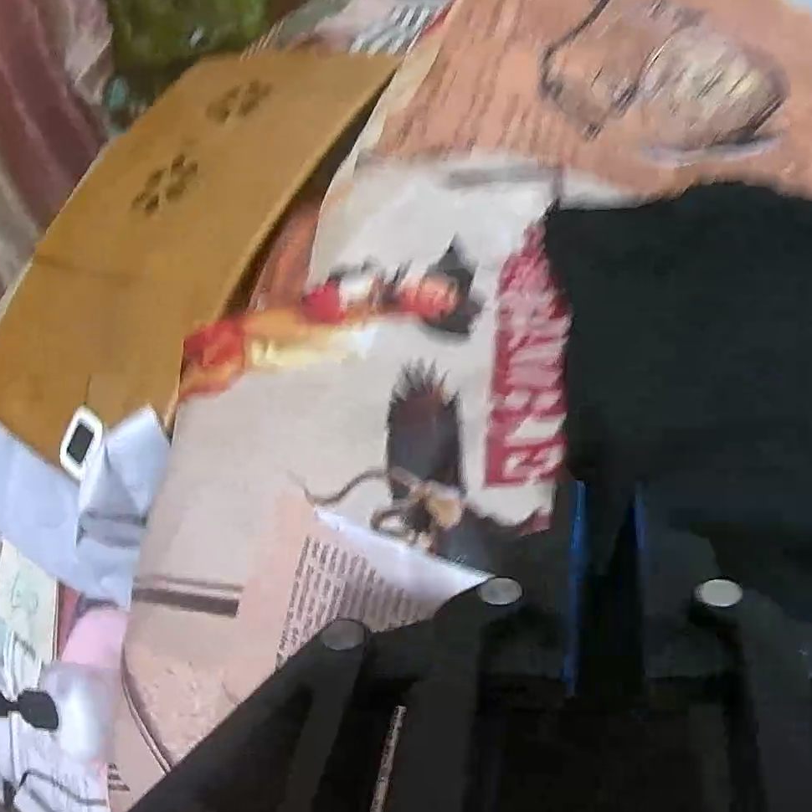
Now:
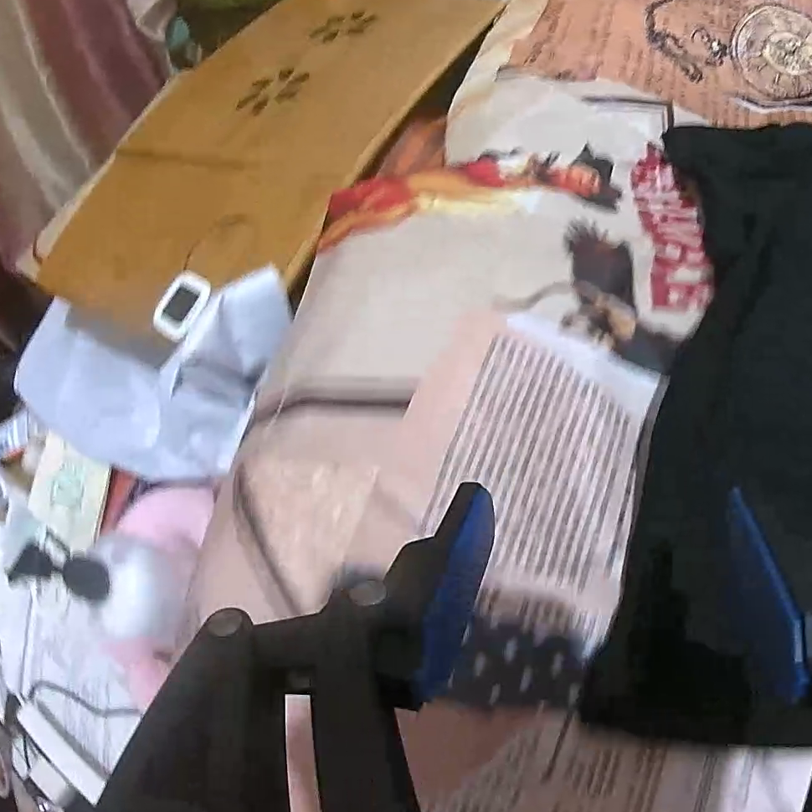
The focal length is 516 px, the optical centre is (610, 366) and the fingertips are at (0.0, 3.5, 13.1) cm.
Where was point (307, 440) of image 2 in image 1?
[164, 632]
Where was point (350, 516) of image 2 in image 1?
[207, 709]
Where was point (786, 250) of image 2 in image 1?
[657, 382]
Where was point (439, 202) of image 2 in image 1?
[270, 353]
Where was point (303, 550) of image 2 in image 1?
[178, 734]
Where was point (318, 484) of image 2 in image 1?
[178, 676]
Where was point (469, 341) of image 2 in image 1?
[285, 540]
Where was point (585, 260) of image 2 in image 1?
[405, 432]
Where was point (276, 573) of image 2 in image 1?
[162, 751]
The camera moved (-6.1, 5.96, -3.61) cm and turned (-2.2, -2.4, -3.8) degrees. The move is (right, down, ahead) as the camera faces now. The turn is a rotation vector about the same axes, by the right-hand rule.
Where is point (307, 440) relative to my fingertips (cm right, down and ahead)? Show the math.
In image 1: (164, 632)
Lens distortion: too large to triangulate
Depth ≈ 17.0 cm
Right of the camera ≈ -11.5 cm
Down from the camera ≈ 2.8 cm
Offset = (right, down, depth) − fingertips = (-11.5, 2.8, 17.0) − (0.0, 3.5, 13.1) = (-11.5, -0.7, 3.9) cm
If I closed now, would that point be between the fingertips? no
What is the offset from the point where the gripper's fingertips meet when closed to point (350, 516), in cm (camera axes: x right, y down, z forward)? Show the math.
In image 1: (207, 709)
Lens distortion: too large to triangulate
Depth ≈ 16.2 cm
Right of the camera ≈ -9.3 cm
Down from the camera ≈ 5.4 cm
Offset = (right, down, depth) − fingertips = (-9.3, 5.4, 16.2) − (0.0, 3.5, 13.1) = (-9.3, 1.9, 3.1) cm
If I closed now, would that point be between the fingertips? no
